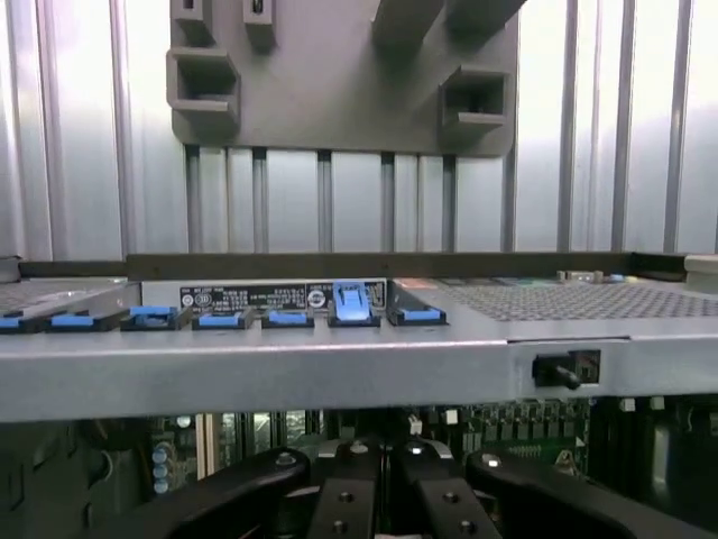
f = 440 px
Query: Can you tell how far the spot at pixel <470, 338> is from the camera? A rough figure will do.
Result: About 12 centimetres
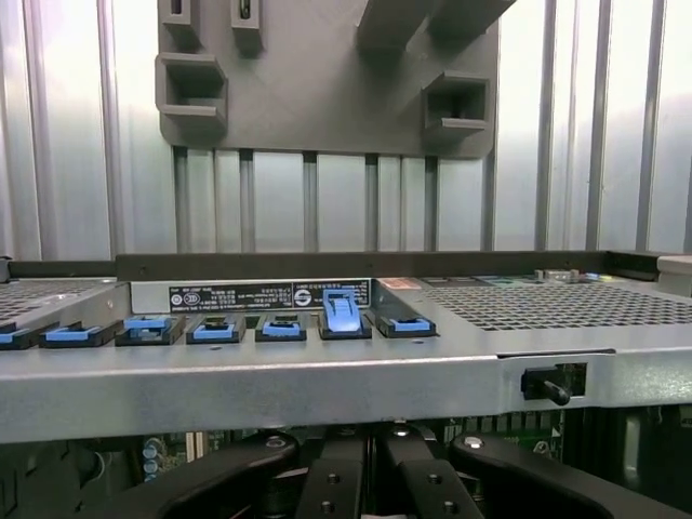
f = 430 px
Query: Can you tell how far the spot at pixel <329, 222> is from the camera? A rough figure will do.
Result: About 28 centimetres
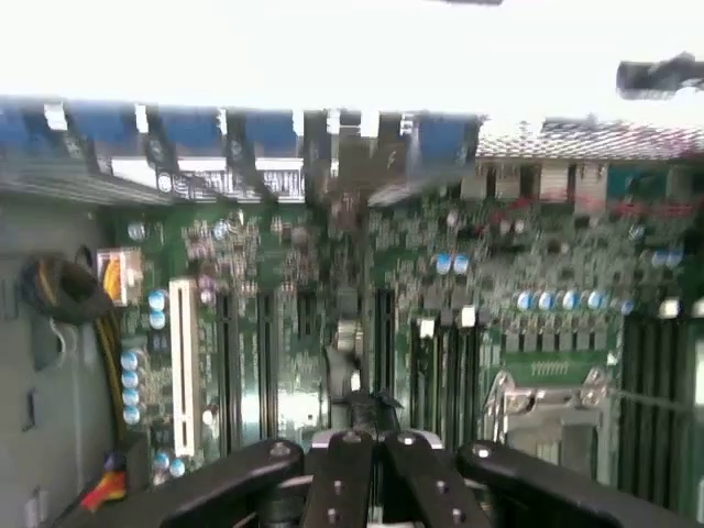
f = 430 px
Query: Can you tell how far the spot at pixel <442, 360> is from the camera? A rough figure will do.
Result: About 24 centimetres
